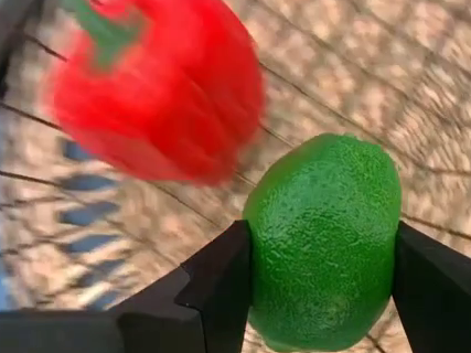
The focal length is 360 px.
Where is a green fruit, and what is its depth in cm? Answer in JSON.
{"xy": [323, 202], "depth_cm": 9.1}
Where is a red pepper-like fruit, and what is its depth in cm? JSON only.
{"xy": [157, 88], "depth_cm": 10.6}
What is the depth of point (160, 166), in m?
0.125
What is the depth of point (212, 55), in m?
0.113
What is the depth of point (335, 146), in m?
0.104
